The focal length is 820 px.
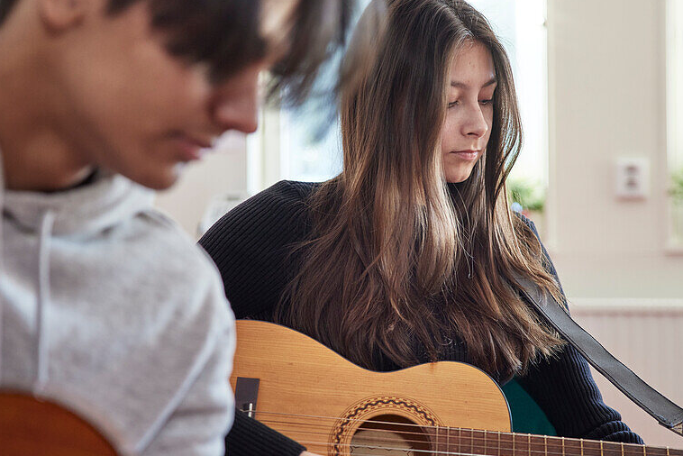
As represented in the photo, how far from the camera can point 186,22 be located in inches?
21.4

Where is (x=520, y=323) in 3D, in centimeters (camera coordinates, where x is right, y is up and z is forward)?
(32, -17, 146)

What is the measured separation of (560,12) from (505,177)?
1536 mm

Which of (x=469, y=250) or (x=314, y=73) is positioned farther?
(x=469, y=250)

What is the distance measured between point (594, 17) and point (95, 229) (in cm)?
256

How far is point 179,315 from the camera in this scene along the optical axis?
25.5 inches

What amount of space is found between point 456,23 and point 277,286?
22.2 inches

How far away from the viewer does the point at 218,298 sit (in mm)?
693

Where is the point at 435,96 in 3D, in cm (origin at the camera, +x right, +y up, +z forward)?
(17, 23, 145)

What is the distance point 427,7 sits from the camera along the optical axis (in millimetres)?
1476

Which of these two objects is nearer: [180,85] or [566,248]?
[180,85]

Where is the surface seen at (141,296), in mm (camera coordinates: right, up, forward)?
(-151, -52, 630)

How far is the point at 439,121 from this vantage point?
4.74 ft

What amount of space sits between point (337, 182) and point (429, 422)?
0.48 m

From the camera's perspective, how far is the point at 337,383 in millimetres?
1299

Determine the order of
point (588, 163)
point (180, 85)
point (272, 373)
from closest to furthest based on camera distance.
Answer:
point (180, 85)
point (272, 373)
point (588, 163)

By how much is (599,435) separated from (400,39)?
780 millimetres

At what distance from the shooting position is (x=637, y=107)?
282 centimetres

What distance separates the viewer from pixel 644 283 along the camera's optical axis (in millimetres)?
2852

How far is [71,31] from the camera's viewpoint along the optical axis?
564 millimetres

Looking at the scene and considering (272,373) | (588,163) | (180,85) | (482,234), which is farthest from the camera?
(588,163)

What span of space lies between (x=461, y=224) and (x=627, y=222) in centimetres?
153

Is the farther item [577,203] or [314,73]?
[577,203]
